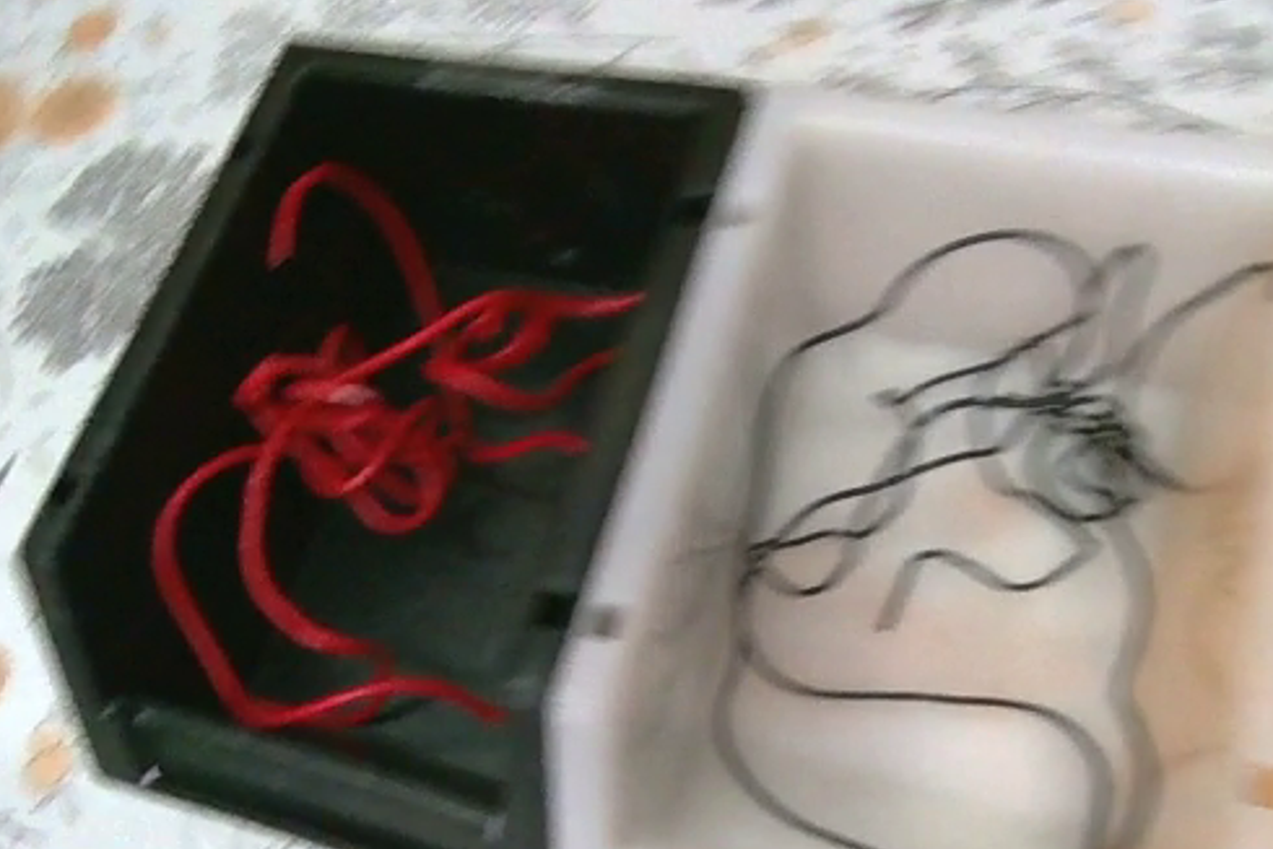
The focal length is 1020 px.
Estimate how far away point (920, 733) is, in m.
0.24
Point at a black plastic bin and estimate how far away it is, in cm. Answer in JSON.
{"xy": [567, 183], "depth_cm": 25.1}
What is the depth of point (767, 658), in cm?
24.9
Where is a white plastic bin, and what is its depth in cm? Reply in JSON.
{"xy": [843, 185], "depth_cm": 21.8}
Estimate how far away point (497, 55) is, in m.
0.34
